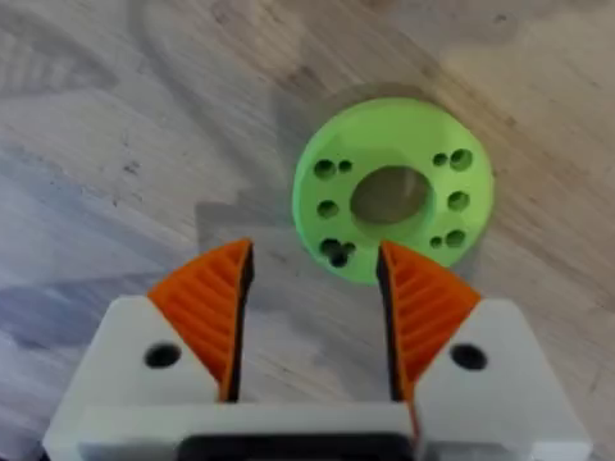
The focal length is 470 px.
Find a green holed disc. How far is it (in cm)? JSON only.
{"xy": [393, 133], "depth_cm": 19.2}
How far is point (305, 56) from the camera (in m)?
0.198
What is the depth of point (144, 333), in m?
0.122
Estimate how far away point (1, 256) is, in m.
0.249
